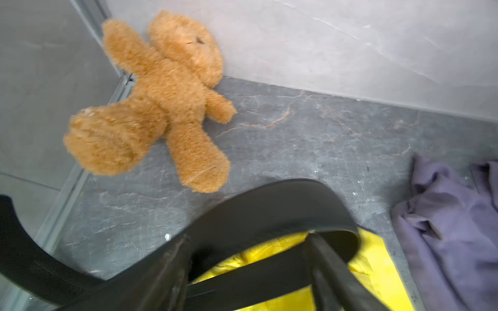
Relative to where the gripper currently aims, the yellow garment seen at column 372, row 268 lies 19.3 centimetres to the right and 19.1 centimetres down.
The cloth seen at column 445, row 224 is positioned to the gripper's right.
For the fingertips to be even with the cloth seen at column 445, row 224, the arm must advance 11.6 centimetres.
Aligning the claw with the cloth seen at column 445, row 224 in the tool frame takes 28.5 centimetres to the right and 11.8 centimetres down.
